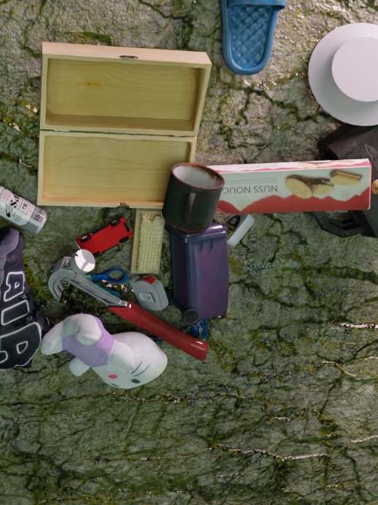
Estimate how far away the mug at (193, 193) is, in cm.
104.2
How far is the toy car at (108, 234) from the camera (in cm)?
111.5
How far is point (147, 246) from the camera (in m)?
1.105
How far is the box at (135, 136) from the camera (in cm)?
104.7
